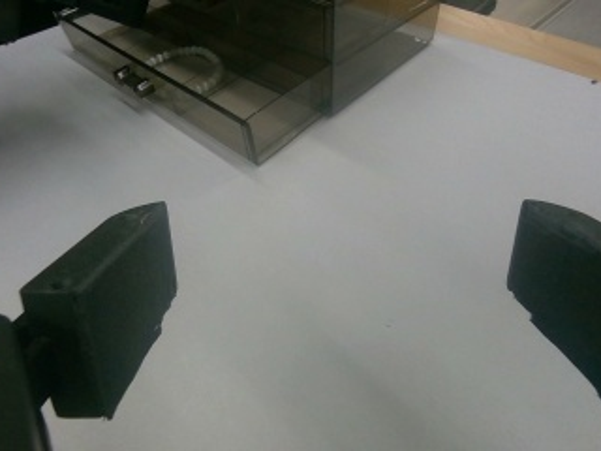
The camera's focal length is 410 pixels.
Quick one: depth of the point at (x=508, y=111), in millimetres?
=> 263mm
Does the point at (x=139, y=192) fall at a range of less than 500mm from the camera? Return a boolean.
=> true
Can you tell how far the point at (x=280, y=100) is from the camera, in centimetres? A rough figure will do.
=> 23cm
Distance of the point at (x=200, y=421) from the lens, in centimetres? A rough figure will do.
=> 15cm
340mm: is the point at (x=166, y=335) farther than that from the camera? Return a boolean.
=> false
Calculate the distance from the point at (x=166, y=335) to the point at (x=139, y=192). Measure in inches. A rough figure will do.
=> 4in
